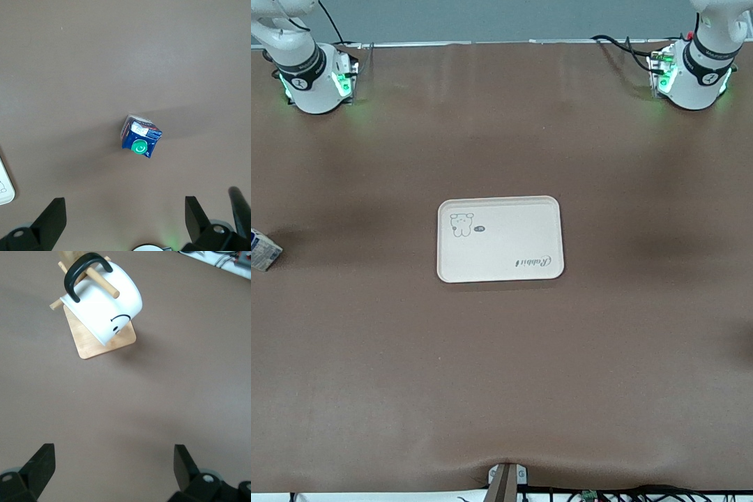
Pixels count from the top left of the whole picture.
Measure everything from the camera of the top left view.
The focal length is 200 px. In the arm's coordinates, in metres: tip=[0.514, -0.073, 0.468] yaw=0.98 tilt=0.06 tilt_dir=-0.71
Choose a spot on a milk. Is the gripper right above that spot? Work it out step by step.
Milk: at (140, 137)
Going straight down, the gripper lands at: (133, 131)
Offset right in the image ≈ 0.016 m
Offset up in the image ≈ -0.012 m
Image right, in the arm's axes = (cos(yaw), sin(yaw)) = (cos(0.98), sin(0.98)) = (0.557, 0.830)
Image up, in the arm's axes = (-sin(yaw), cos(yaw)) = (-0.830, 0.557)
Move = offset right · image right + offset up · image up = 0.016 · (0.557, 0.830) + (-0.012) · (-0.830, 0.557) = (0.019, 0.007) m
Goal = tip + move = (0.514, -0.073) + (0.019, 0.007) = (0.533, -0.066) m
Distance to move = √(0.019² + 0.007²) = 0.02025 m
Lined up (within 0.02 m)? 0.02025 ≥ 0.02, so no
